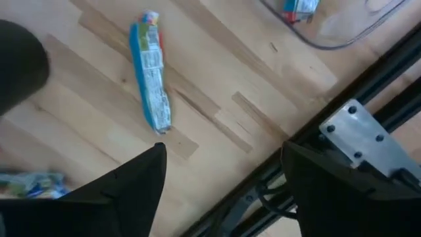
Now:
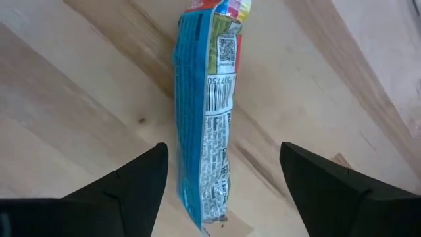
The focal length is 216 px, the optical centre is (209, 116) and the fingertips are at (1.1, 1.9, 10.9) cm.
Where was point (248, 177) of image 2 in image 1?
[186, 109]
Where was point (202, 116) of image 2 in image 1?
[143, 70]
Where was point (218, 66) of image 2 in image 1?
[149, 46]
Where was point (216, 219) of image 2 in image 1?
[165, 128]
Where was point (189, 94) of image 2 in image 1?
[137, 60]
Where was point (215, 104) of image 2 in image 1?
[150, 64]
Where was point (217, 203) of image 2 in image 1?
[164, 119]
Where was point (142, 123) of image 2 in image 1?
[124, 82]
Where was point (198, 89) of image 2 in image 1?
[140, 57]
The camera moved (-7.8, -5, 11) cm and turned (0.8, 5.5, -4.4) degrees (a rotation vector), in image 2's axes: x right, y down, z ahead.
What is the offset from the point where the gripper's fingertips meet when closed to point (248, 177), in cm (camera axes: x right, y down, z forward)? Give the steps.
Same point in image 1: (186, 109)
Lens distortion: small
With the camera's turn undone = (186, 109) rotated by (-0.8, -5.5, 4.4) degrees = (165, 109)
Disparity in x = 165 - 248 = -83 px
Pixels from centre = 165 - 209 = -44 px
Depth = (focal length * move right - pixels from centre * move ahead) / disparity = (216 * (-7.8) - (-44) * 11) / (-83) = (-1684.8 - (-484)) / (-83) = -1200.8 / (-83) = 14.5 cm
Right of the camera = (x - centre x) * depth / focal length = (248 - 209) * 14.5 / 216 = 2.6 cm
Down from the camera = (y - centre y) * depth / focal length = (177 - 116) * 14.5 / 216 = 4.1 cm
Offset = (right, down, depth) - fingertips = (2.6, 4.1, 14.5) - (1.1, 1.9, 10.9) = (1.5, 2.2, 3.6) cm
Would the fingertips close on that exact spot? no
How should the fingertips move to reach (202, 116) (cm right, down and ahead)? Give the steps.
Same point in image 1: (143, 70)
Lens distortion: small
With the camera's turn undone = (143, 70) rotated by (-0.8, -5.5, 4.4) degrees = (124, 66)
Disparity in x = 124 - 202 = -78 px
Pixels from centre = 124 - 209 = -85 px
Depth = (focal length * move right - pixels from centre * move ahead) / disparity = (216 * (-7.8) - (-85) * 11) / (-78) = (-1684.8 - (-935)) / (-78) = -749.8 / (-78) = 9.6 cm
Right of the camera = (x - centre x) * depth / focal length = (202 - 209) * 9.6 / 216 = -0.3 cm
Down from the camera = (y - centre y) * depth / focal length = (116 - 116) * 9.6 / 216 = 0.0 cm
Offset = (right, down, depth) - fingertips = (-0.3, 0.0, 9.6) - (1.1, 1.9, 10.9) = (-1.4, -1.9, -1.3) cm
Would the fingertips close on that exact spot? no
